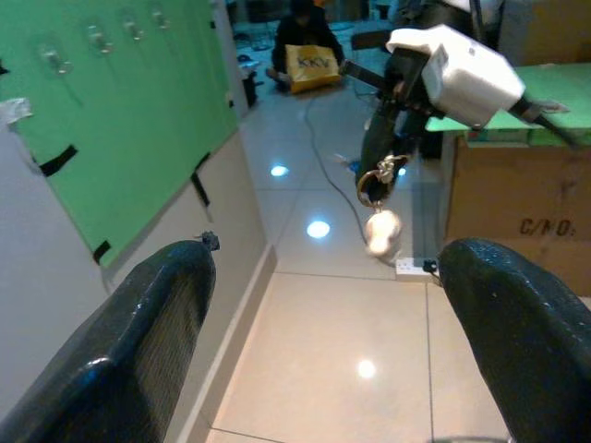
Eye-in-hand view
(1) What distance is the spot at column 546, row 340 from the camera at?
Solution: Approximately 64 millimeters
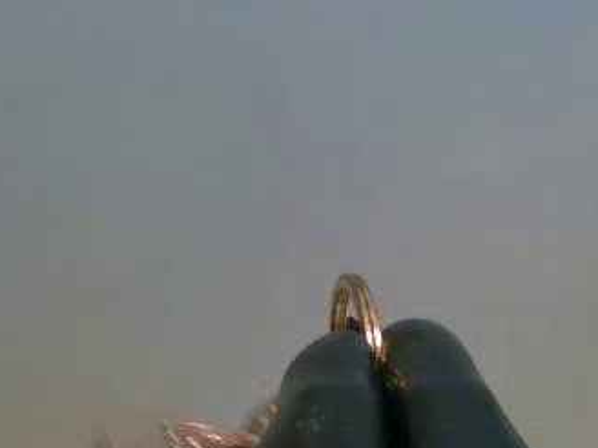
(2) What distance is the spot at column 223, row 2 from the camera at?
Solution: Approximately 305 millimeters
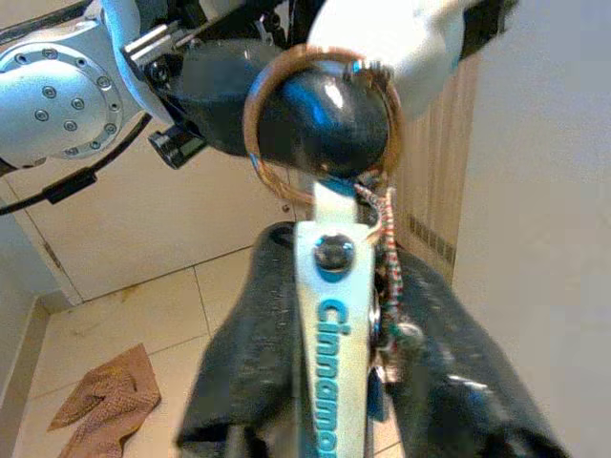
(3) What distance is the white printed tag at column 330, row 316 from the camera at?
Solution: Approximately 67 millimeters
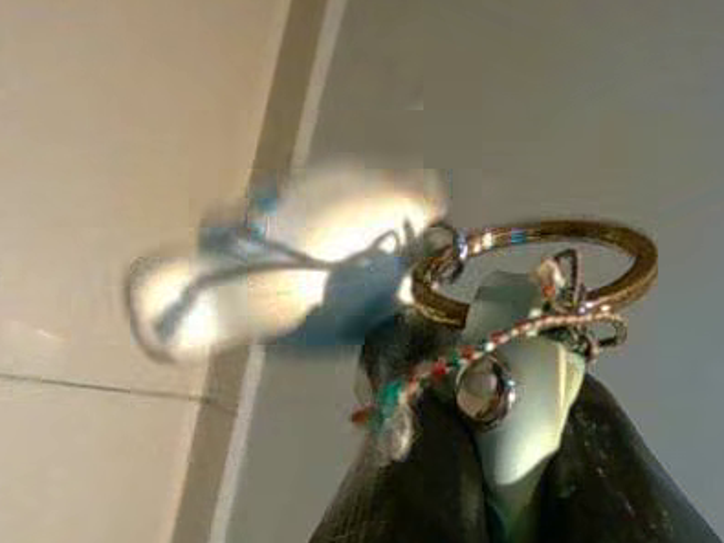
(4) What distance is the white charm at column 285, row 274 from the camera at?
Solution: Approximately 102 millimeters
